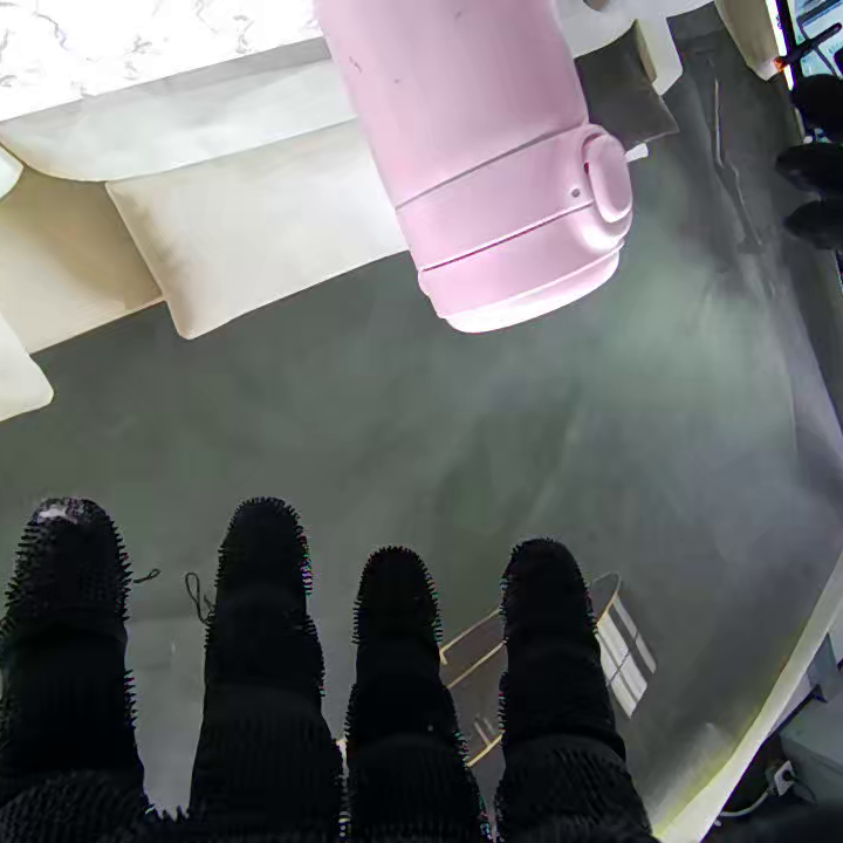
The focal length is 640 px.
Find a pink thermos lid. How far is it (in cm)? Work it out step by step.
Pixel: (505, 173)
Edge pixels: (381, 176), (583, 98)
Size in the image = √((583 - 381)² + (176 - 98)²) = 217 px
True size ≈ 6.3 cm
Depth = focal length · true size / size in the image = 640 · 6.3 / 217 = 18.6 cm
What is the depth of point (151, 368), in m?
0.571
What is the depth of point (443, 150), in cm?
18.3
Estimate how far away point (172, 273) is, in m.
0.583
